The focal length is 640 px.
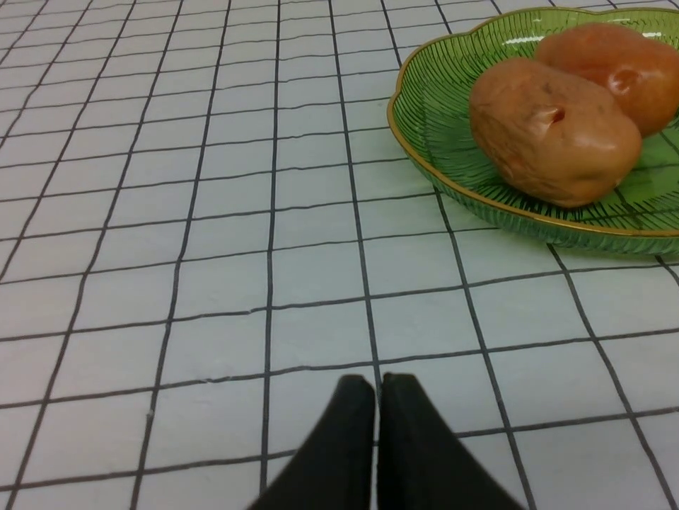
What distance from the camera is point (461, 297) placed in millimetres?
305

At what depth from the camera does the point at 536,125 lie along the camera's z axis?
30.8 cm

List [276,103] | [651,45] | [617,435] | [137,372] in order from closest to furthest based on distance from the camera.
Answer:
[617,435] → [137,372] → [651,45] → [276,103]

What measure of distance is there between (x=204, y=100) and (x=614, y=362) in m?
0.342

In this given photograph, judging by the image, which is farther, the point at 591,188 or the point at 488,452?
the point at 591,188

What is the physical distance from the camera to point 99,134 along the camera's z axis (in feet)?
1.496

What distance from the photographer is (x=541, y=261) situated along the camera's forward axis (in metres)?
0.318

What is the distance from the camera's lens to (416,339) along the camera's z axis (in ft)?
0.946

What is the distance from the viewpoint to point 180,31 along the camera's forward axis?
0.583 m

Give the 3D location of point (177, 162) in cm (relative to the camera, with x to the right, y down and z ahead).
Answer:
(-10.4, -6.0, 41.9)

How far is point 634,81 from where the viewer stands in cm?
32.5

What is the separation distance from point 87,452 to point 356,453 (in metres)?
0.210

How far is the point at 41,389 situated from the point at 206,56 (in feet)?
1.100

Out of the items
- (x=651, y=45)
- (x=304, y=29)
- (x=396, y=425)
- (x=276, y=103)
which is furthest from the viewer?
(x=304, y=29)

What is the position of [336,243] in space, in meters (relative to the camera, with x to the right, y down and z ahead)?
(-0.002, -0.006, 0.344)

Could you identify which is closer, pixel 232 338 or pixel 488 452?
pixel 488 452

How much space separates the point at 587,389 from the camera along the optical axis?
26.0cm

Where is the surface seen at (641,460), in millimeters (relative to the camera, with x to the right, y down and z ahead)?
(112, 76, 235)

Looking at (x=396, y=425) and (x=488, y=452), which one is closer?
(x=396, y=425)

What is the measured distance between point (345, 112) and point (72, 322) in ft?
0.754

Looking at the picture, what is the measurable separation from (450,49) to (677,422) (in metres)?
0.273

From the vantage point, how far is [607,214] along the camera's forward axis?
338 millimetres

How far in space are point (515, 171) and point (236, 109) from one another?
22.4 centimetres
